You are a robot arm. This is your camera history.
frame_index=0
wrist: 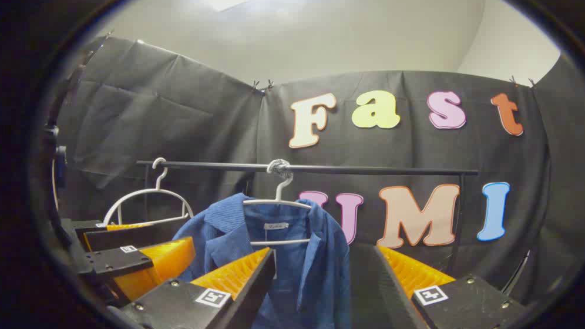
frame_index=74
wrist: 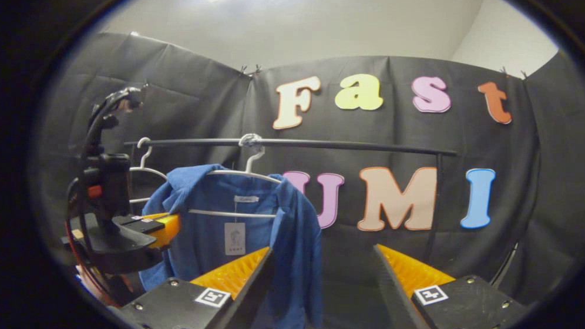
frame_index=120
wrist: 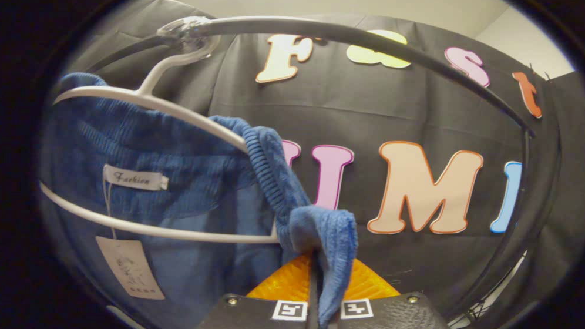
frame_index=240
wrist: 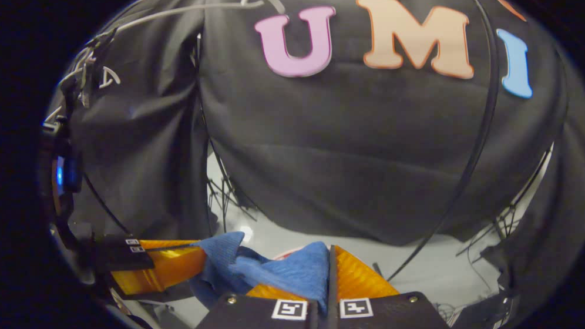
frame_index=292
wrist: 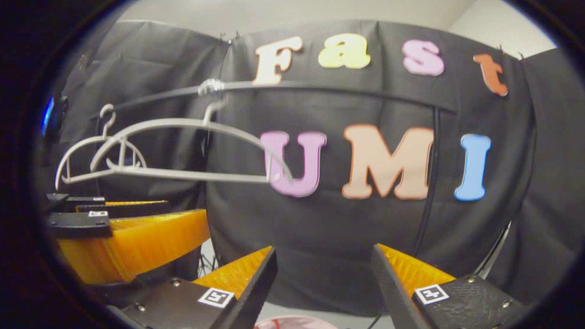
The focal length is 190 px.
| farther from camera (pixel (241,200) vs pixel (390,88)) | pixel (241,200) |
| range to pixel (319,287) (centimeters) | 73.1 |
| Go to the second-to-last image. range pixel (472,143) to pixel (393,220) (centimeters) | 51.4 |
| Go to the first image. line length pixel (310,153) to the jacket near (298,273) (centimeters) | 70.1 |
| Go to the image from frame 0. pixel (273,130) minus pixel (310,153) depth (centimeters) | 16.5 |
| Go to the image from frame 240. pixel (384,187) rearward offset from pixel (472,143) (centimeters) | 23.1 |
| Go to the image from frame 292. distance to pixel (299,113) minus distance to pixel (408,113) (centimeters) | 18.7 |
